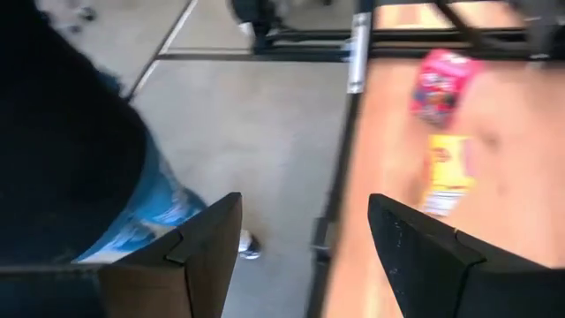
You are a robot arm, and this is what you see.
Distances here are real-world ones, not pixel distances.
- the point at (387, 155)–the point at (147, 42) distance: 2.5 m
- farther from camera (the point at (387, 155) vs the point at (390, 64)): the point at (390, 64)
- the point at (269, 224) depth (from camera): 1.4 m
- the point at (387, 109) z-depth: 0.6 m
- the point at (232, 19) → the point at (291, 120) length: 1.2 m
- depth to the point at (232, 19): 2.3 m
